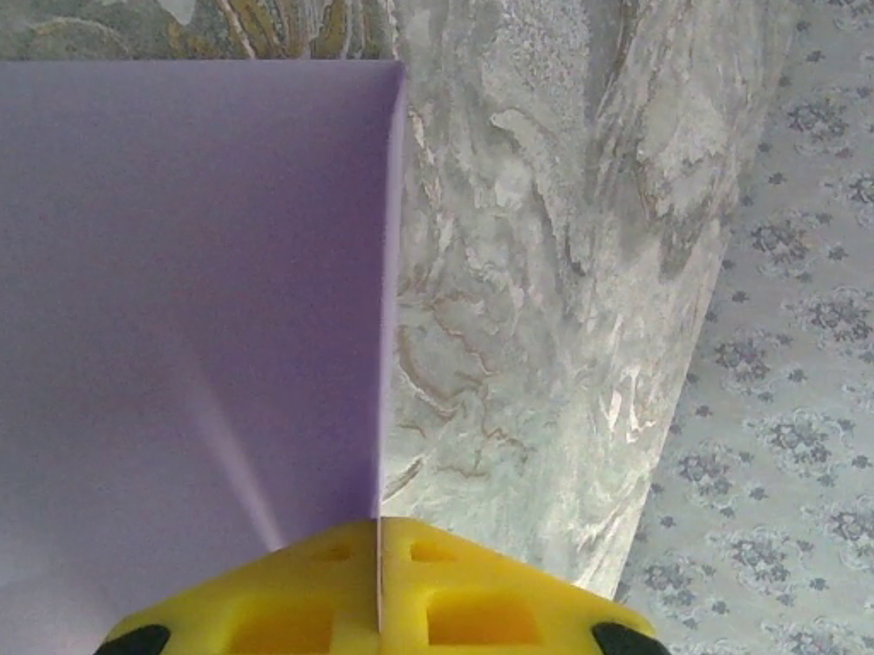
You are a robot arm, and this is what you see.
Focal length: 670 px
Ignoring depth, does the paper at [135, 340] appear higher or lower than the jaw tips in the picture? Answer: Higher.
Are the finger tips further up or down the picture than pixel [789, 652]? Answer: Up.
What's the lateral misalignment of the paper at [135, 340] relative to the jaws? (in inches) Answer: Left by 1.4 in.
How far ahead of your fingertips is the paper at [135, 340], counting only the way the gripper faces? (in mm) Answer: 17 mm.
